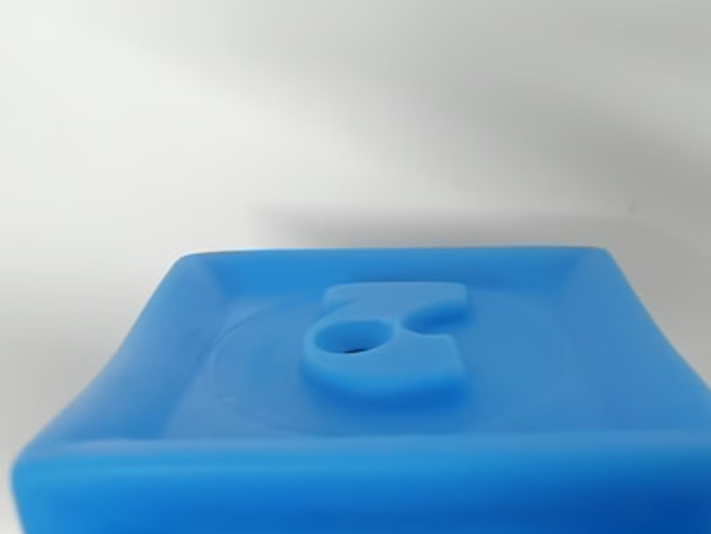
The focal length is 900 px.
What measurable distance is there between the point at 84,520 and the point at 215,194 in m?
0.073

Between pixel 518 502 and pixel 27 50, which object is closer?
pixel 518 502

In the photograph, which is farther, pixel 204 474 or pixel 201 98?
pixel 201 98

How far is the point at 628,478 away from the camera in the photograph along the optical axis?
6.9cm

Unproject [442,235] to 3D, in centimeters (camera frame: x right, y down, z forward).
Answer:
(1.3, -0.5, 13.8)

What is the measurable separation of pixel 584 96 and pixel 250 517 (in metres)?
0.085

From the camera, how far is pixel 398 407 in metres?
0.080

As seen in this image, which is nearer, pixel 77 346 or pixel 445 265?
pixel 445 265

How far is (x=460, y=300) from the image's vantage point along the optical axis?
9.6 centimetres

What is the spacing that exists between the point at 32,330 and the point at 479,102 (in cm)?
7.9

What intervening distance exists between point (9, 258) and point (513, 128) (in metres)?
0.080

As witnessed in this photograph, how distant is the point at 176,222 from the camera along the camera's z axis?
14.0 cm

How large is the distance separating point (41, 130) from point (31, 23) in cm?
1.5

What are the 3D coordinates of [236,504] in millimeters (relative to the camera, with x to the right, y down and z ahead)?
(-9, 19, 71)

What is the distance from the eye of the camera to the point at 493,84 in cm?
13.1

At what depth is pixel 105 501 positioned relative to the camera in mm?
71

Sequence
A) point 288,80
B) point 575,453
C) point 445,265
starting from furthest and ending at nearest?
point 288,80 → point 445,265 → point 575,453

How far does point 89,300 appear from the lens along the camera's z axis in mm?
145

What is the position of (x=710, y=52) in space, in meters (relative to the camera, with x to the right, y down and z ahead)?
(0.051, -0.031, 0.127)

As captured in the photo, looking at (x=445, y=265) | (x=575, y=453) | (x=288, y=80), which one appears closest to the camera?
(x=575, y=453)

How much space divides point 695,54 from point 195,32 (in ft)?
0.236

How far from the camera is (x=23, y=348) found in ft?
0.484

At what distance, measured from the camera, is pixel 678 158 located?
0.433 ft
